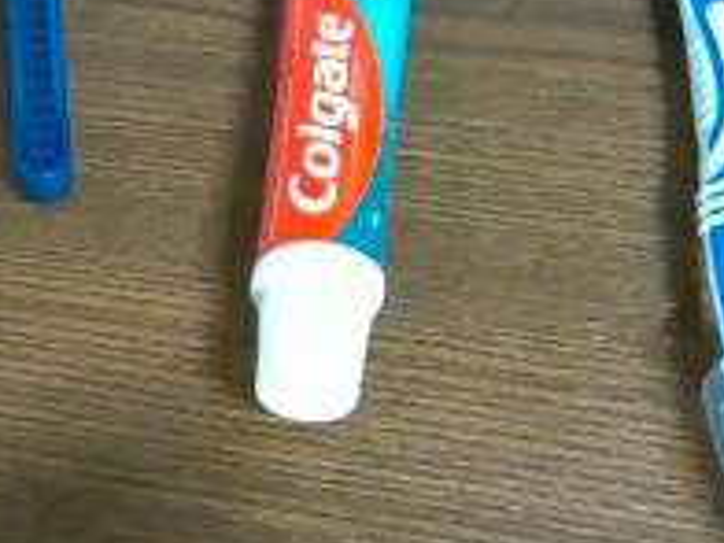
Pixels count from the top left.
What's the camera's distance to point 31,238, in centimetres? 21.4 cm
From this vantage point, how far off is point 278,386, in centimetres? 19.1 cm
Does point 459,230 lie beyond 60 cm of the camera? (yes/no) no
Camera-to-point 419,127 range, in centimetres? 24.0 cm
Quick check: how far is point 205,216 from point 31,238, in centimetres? 3.2 cm
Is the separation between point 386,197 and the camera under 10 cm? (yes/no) no
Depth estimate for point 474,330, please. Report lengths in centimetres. 21.7 cm
